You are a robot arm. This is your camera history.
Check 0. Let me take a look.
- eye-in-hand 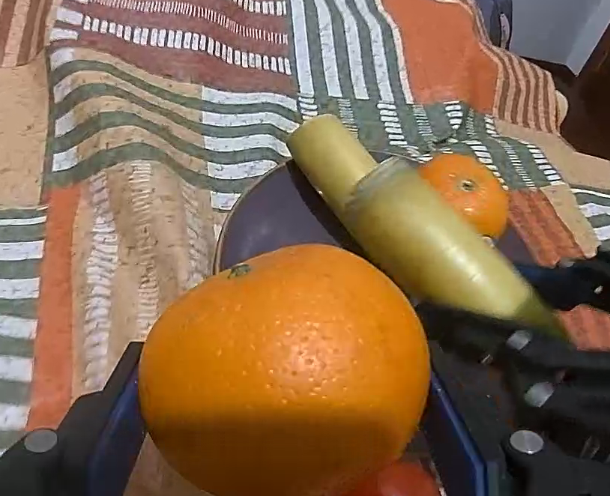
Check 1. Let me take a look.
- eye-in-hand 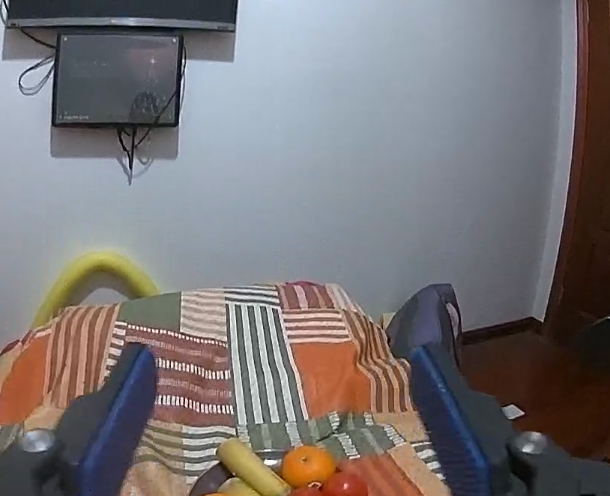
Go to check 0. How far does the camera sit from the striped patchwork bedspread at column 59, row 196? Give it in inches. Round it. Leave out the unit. 10
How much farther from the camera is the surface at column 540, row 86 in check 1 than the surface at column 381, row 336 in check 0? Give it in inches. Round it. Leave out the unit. 73
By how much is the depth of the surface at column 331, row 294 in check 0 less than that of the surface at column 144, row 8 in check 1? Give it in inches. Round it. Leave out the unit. 43
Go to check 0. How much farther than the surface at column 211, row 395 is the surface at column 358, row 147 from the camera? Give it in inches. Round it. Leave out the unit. 7
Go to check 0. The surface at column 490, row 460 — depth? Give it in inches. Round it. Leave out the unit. 3
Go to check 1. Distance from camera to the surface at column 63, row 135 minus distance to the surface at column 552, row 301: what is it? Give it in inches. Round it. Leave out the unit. -37
